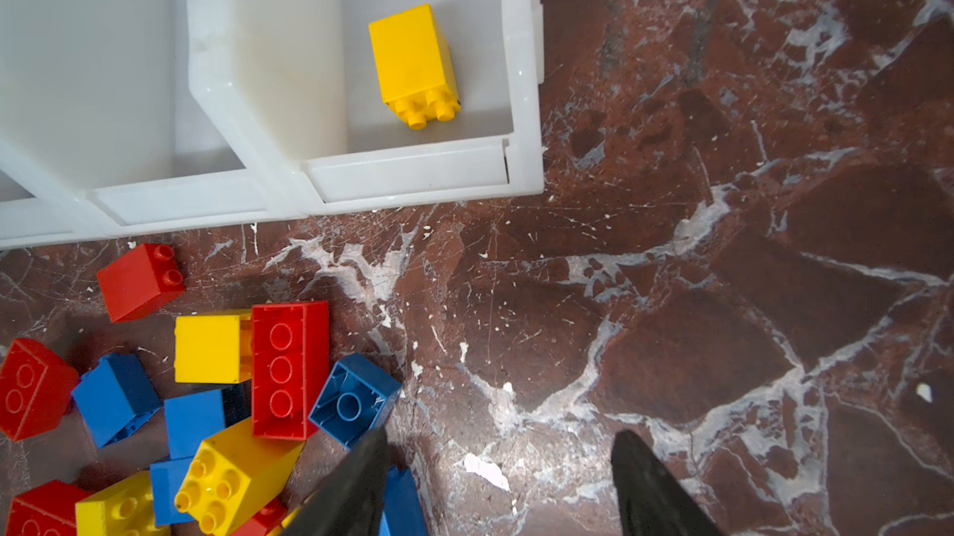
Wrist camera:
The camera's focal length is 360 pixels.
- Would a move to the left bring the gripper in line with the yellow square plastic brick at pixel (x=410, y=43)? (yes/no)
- Yes.
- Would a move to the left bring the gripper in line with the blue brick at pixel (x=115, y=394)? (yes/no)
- Yes.
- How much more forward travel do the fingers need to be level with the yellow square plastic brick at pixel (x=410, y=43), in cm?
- 13.0 centimeters.
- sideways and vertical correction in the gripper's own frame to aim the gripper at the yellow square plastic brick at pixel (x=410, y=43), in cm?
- Left 3.8 centimeters / up 8.8 centimeters.
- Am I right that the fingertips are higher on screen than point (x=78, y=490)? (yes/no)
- Yes.
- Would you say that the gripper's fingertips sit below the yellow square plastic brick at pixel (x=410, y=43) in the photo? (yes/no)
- Yes.
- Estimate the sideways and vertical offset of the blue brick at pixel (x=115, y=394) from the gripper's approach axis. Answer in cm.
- Left 22.5 centimeters / down 8.7 centimeters.
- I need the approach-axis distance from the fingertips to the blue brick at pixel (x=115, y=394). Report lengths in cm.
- 9.4 centimeters.
